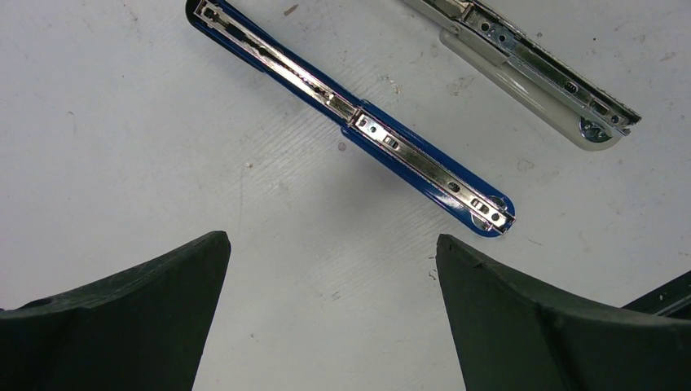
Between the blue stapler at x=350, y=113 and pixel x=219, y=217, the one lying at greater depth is pixel x=219, y=217.
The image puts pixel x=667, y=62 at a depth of two hundred fifty-three millimetres.
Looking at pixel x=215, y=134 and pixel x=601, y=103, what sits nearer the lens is pixel x=601, y=103.
